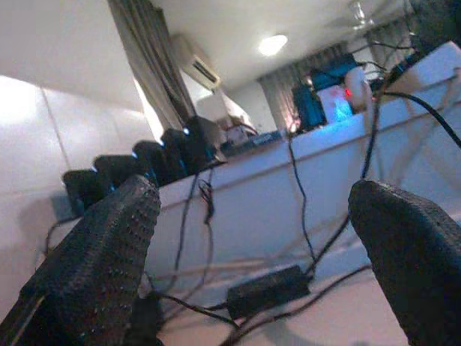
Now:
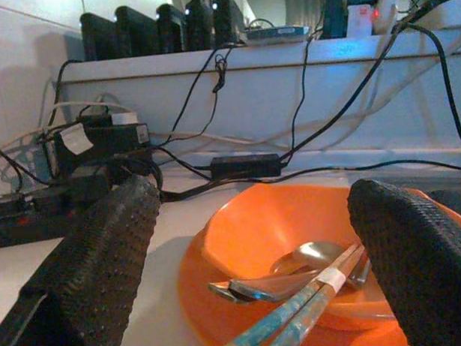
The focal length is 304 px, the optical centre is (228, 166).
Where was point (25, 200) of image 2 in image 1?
out of view
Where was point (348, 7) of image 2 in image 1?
[318, 93]
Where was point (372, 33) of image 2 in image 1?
[353, 111]
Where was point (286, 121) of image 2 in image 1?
[295, 226]
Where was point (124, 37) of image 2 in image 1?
[107, 185]
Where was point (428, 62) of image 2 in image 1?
[426, 124]
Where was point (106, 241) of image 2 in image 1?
on the gripper
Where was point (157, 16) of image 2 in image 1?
[135, 155]
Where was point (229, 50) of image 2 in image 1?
[210, 171]
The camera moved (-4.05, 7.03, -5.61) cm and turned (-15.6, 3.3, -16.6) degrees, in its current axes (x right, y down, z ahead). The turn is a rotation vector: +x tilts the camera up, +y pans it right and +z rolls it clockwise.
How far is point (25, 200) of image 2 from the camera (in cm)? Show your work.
Match in image 1: out of view, so can't triangulate
Depth by eye ≈ 41.1 cm
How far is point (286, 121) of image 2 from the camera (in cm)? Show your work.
Match in image 1: (295, 226)
Lens distortion: small
With the camera's turn undone = (295, 226) rotated by (15.6, -3.3, 16.6) degrees = (268, 157)
Parallax in y = 157 − 121 = 36 px
Pixels from centre = 157 − 166 = -9 px
Depth = (focal length × move down − pixels from centre × move ahead) ÷ parallax = (304 × 7.03 − (-9) × (-5.61)) ÷ 36 = (2137.12 − 50.49) ÷ 36 = 2086.63 ÷ 36 = 58.0 cm
